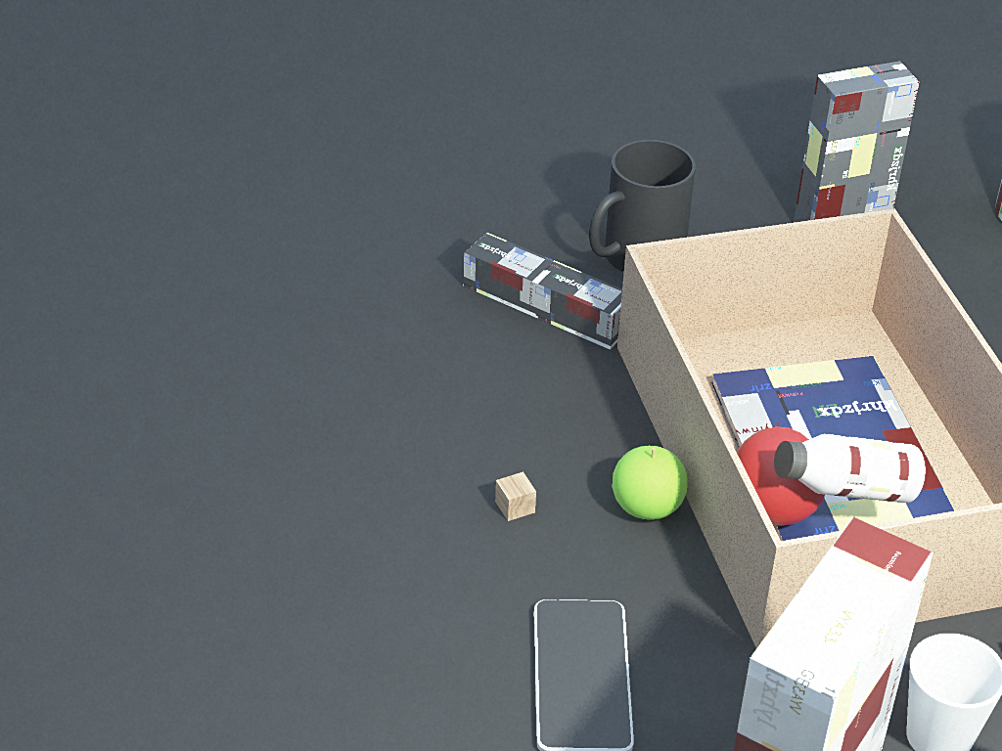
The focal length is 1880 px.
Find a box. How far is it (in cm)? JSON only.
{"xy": [856, 141], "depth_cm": 181.9}
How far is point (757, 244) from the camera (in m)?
1.719
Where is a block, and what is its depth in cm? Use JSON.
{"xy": [515, 496], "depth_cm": 157.9}
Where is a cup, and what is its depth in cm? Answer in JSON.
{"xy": [952, 681], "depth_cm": 142.9}
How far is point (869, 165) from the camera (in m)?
1.846
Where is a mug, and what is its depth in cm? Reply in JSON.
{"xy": [644, 203], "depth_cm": 179.0}
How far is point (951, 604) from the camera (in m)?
1.517
